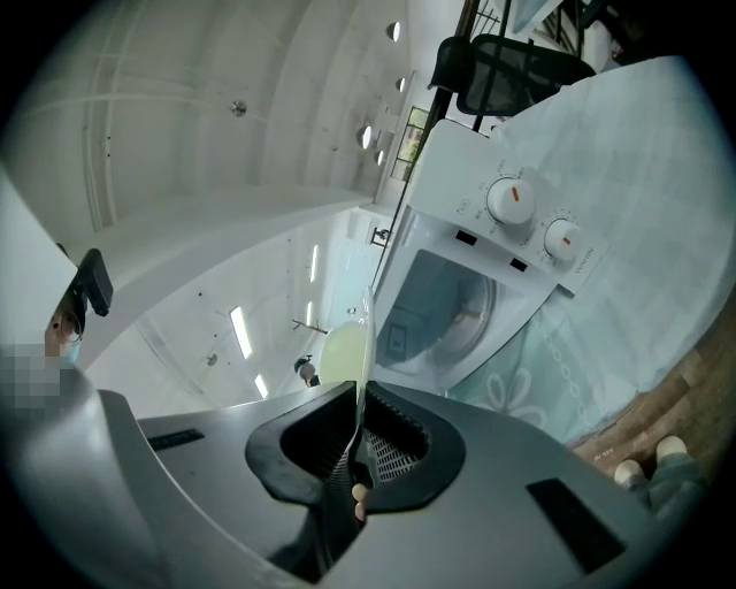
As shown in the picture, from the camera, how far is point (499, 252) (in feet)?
0.54

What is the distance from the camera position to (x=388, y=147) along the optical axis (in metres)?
4.75

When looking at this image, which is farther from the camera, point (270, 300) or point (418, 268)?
point (270, 300)

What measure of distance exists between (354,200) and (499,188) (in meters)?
4.73

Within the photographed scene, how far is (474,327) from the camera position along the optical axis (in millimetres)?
291

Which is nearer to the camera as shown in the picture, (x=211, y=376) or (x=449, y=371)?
(x=449, y=371)

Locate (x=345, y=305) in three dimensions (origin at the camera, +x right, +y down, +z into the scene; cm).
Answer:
(-67.3, 38.5, 616.9)

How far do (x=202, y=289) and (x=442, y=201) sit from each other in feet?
11.47

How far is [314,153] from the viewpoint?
3.25 m

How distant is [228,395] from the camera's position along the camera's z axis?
319.8cm

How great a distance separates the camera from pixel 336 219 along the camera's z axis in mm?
5233

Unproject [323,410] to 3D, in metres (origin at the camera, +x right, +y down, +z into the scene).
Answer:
(-0.019, 0.055, 0.072)

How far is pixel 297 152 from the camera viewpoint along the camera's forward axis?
2.84 meters

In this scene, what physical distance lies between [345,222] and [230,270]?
11.802 feet

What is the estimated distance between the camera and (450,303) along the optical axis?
0.42 m

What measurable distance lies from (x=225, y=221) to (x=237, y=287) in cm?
230.8

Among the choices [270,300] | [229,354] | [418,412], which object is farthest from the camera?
[270,300]

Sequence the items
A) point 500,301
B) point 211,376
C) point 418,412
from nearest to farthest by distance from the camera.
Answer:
point 418,412 → point 500,301 → point 211,376

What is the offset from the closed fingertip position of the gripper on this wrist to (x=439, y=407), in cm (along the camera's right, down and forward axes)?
(4.1, -0.3, -4.1)

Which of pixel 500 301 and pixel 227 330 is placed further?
pixel 227 330

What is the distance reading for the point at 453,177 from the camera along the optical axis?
0.11 m

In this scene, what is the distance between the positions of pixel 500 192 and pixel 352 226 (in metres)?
5.58

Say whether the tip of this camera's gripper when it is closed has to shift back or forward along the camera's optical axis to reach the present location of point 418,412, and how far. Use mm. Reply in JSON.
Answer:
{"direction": "back", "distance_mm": 41}

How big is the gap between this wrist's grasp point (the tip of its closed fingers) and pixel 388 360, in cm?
32.3

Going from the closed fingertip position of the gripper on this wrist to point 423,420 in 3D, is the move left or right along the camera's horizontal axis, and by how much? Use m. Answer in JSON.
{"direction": "right", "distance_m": 0.031}

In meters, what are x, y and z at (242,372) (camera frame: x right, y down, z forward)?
(-3.058, 1.940, 3.610)

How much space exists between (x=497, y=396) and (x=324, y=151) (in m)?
5.07
